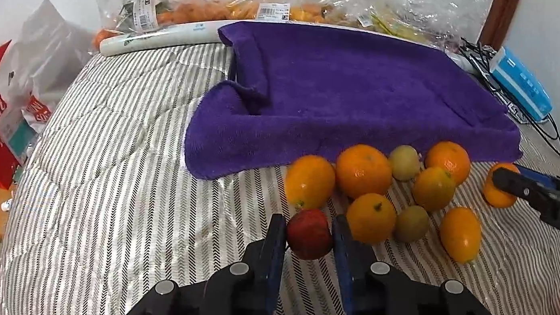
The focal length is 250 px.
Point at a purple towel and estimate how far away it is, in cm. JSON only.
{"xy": [311, 89], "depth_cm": 24.9}
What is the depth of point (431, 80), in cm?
32.4
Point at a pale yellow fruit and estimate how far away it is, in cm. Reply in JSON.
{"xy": [404, 158], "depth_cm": 18.1}
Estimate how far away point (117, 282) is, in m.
0.10
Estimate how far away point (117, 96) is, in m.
0.21
